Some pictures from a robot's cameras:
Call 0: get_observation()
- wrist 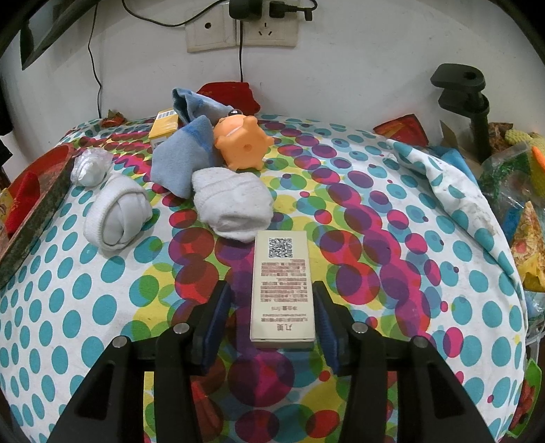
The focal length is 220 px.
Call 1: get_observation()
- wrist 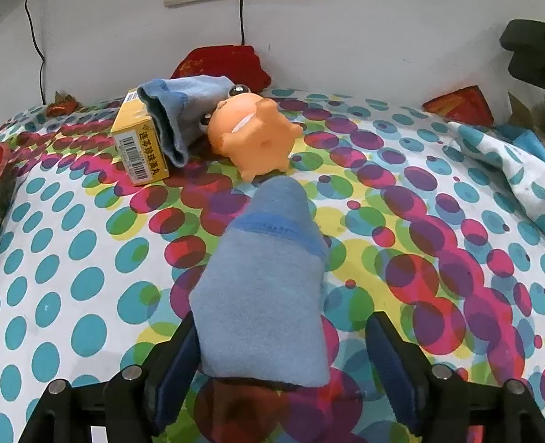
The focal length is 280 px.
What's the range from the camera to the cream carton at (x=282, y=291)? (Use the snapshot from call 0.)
9.9 centimeters
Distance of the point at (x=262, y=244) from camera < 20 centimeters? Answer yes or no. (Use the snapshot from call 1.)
yes
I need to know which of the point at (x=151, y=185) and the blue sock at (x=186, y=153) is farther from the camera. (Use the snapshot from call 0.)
the point at (x=151, y=185)
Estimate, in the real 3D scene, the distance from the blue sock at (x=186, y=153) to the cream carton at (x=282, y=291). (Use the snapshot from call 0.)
12.7 centimeters
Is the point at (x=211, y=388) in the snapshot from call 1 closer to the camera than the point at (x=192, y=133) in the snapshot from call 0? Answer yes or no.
yes
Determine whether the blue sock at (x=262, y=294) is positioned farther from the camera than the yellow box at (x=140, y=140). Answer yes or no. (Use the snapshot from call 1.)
no
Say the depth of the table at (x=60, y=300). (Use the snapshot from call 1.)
12.9 centimeters
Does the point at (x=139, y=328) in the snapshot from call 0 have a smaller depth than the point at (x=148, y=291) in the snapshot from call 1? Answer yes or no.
yes
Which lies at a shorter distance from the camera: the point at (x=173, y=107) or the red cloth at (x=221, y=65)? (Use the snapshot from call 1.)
the point at (x=173, y=107)
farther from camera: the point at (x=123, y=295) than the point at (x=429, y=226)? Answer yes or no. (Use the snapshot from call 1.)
no
